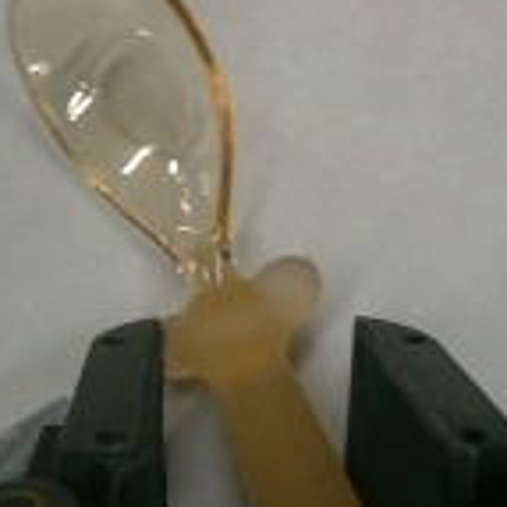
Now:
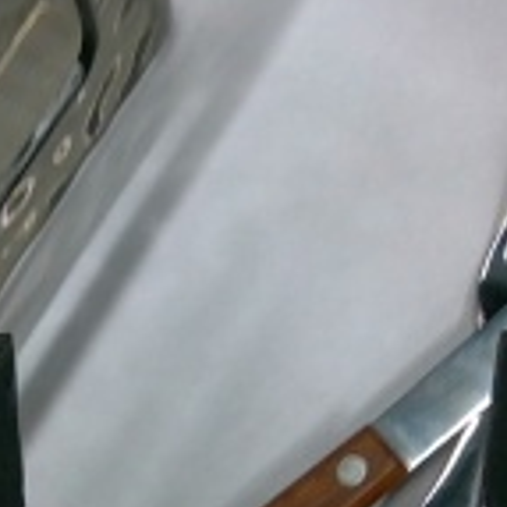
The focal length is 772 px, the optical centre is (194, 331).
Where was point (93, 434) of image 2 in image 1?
out of view
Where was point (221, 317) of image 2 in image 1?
out of view
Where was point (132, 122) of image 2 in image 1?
out of view
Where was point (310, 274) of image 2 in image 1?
out of view
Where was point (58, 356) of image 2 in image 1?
out of view
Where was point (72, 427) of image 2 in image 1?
out of view
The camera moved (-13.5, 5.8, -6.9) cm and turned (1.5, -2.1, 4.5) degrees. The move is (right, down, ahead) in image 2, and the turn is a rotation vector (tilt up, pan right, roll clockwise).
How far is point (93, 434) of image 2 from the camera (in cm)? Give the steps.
In image 1: out of view, so can't triangulate
Depth ≈ 17.4 cm
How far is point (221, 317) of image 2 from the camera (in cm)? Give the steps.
In image 1: out of view, so can't triangulate
Depth ≈ 17.8 cm
